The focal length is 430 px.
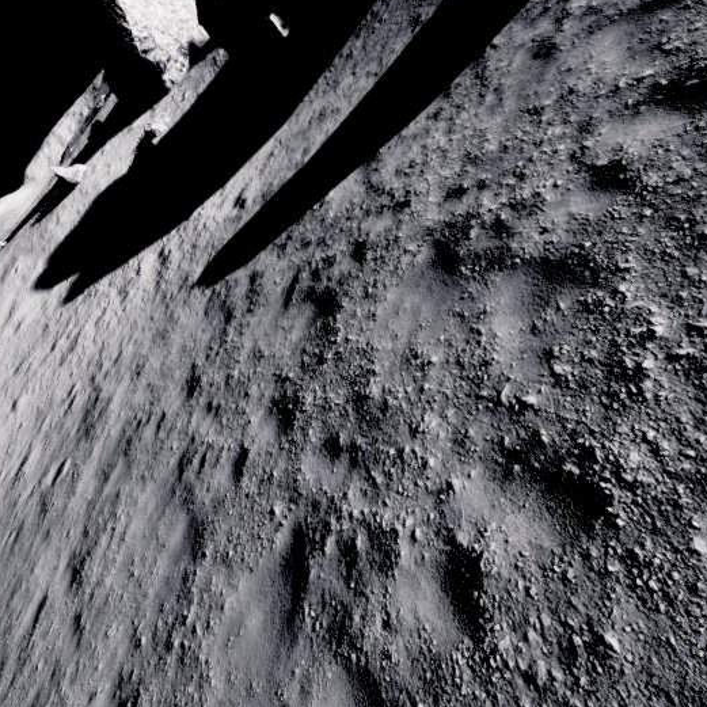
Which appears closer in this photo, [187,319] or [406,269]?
[406,269]

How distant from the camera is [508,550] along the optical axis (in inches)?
121

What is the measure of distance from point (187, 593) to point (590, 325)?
5625 mm

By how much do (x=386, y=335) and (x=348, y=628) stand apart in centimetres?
336

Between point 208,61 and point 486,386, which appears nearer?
point 486,386

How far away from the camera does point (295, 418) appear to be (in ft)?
20.1

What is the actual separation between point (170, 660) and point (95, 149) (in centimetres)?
3788

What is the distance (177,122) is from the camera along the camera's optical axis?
28972 millimetres

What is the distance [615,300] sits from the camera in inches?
143

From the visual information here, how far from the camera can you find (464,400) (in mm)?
4148

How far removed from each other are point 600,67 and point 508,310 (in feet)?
12.3

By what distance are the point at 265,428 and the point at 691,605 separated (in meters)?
5.32

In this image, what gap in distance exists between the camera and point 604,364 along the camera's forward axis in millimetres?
3379

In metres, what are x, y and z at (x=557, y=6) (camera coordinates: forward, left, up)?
(7.54, -3.40, 5.78)

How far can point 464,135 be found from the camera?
292 inches

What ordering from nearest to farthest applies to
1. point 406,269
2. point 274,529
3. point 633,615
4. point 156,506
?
point 633,615 → point 274,529 → point 406,269 → point 156,506

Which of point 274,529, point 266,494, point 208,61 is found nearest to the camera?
point 274,529

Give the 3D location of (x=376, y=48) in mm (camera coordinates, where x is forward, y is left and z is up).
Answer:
(14682, -757, 9914)

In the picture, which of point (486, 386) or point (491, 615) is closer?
point (491, 615)

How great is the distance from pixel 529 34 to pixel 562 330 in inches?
262

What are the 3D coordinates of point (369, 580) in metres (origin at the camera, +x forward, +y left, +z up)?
(3.74, -0.14, -2.01)

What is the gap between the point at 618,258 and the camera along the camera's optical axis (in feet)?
12.6

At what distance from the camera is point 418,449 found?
4204mm
